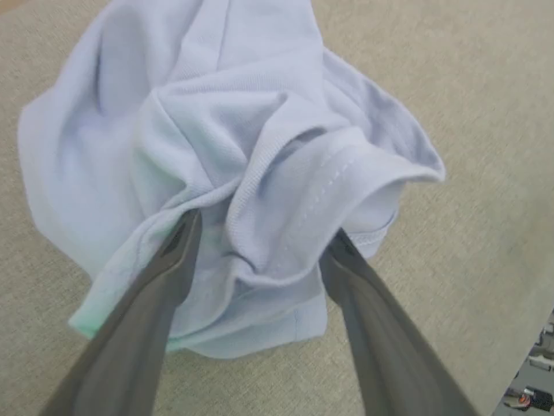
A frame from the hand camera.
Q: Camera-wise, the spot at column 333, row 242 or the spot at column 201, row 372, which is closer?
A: The spot at column 333, row 242 is nearer the lens.
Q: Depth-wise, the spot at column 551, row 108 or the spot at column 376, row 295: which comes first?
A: Looks like the spot at column 376, row 295.
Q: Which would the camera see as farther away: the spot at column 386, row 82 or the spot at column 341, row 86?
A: Farther: the spot at column 386, row 82
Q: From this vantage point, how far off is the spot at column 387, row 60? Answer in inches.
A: 9.4 in from the camera.
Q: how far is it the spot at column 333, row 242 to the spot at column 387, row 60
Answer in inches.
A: The distance is about 8.3 in.
